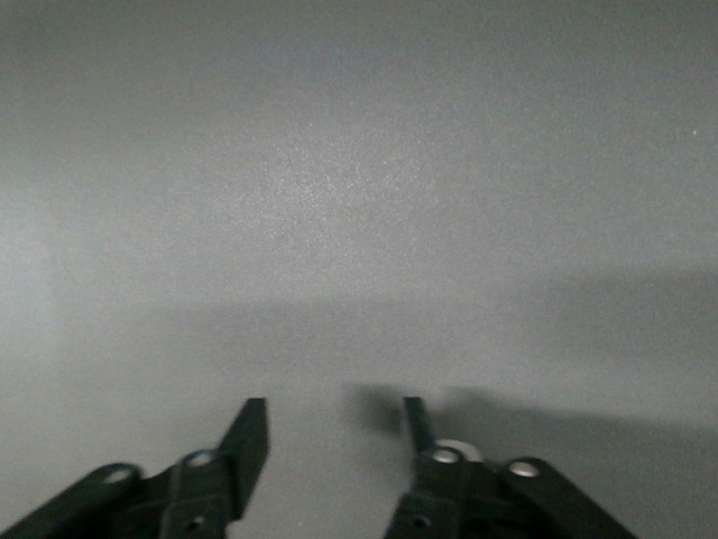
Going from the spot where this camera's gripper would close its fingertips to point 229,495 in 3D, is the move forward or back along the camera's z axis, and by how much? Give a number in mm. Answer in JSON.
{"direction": "back", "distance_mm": 46}

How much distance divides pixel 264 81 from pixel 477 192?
0.363ft

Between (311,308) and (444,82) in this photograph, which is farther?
(311,308)

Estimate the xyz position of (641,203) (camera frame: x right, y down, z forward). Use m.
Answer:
(0.095, -0.024, 0.147)

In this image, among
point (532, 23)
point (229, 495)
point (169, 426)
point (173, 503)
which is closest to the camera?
point (173, 503)

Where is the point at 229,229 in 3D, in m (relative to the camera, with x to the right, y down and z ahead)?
(-0.065, -0.022, 0.212)

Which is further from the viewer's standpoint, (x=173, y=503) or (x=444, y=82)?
(x=444, y=82)

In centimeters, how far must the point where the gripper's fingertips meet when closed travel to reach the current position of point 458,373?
5.5

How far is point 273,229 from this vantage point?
0.665 feet

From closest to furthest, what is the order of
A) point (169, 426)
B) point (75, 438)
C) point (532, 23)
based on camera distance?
point (532, 23), point (169, 426), point (75, 438)

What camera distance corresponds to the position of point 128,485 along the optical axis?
10.5 centimetres

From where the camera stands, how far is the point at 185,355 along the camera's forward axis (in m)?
0.229

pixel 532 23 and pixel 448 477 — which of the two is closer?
pixel 448 477

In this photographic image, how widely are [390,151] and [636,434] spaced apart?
139 mm

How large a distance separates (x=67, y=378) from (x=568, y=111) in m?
0.306

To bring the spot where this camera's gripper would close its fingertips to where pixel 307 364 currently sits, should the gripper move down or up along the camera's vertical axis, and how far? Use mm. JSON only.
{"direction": "up", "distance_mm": 21}

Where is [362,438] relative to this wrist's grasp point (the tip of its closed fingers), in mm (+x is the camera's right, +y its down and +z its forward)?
(11, 11, 29)

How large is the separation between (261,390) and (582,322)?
0.145 metres

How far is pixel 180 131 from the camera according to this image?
0.220 metres

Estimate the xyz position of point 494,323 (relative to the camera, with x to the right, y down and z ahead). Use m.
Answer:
(0.051, 0.019, 0.168)

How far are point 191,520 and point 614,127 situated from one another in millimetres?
168

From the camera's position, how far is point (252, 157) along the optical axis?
0.670 ft

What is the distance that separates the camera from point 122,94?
0.764ft

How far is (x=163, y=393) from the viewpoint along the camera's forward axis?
0.237 metres

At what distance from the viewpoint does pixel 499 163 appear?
0.535 ft

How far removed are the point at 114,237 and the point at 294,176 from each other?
0.394ft

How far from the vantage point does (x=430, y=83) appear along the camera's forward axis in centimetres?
17.1
